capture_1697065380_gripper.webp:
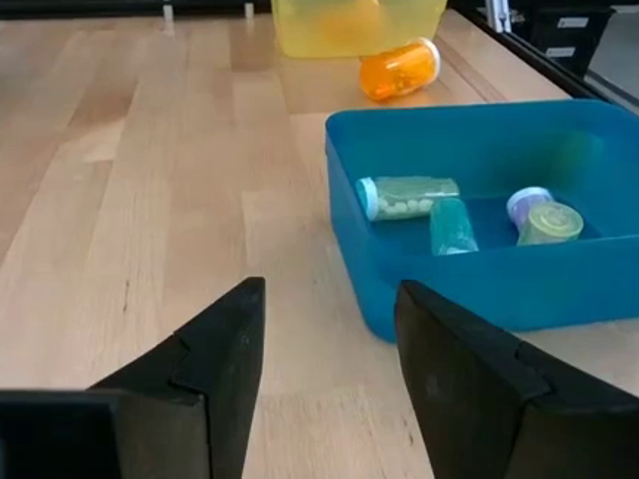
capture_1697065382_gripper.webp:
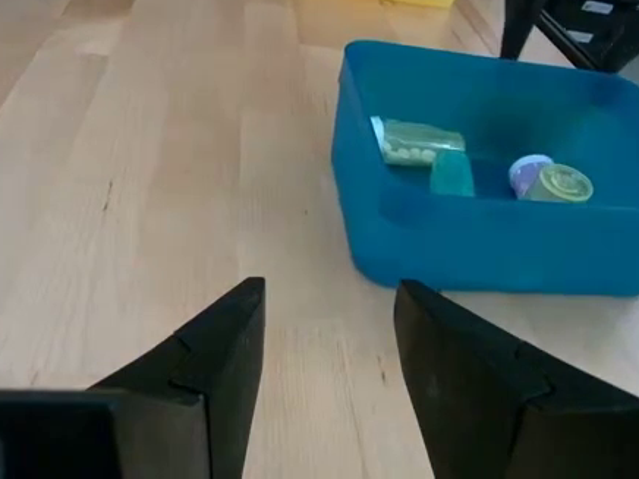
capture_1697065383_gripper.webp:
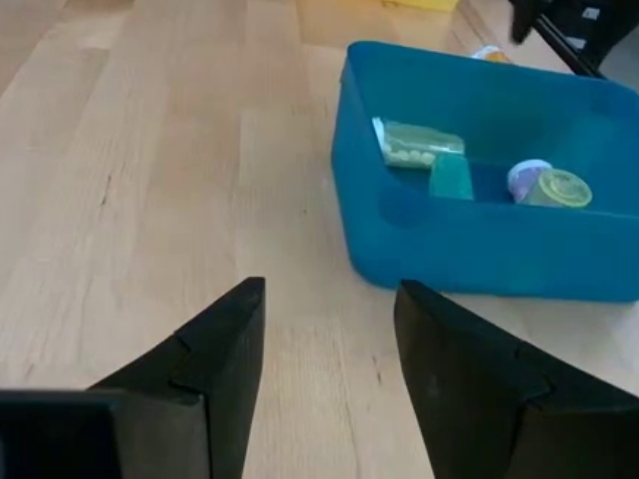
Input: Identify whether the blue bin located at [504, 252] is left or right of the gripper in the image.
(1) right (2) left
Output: (1) right
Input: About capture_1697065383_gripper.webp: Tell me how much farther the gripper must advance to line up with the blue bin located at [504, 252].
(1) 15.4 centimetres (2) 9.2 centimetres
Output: (2) 9.2 centimetres
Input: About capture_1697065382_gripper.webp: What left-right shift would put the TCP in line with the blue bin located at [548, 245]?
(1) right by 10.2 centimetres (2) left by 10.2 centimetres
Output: (1) right by 10.2 centimetres
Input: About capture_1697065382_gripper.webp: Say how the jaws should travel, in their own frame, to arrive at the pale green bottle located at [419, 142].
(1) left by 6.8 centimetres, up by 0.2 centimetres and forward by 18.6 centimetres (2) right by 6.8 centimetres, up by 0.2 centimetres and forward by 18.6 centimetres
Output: (2) right by 6.8 centimetres, up by 0.2 centimetres and forward by 18.6 centimetres
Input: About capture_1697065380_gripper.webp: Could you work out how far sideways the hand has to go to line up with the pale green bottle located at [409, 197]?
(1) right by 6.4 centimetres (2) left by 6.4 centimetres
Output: (1) right by 6.4 centimetres
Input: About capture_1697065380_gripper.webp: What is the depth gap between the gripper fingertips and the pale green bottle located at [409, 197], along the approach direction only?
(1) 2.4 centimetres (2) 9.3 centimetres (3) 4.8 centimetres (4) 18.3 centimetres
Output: (4) 18.3 centimetres
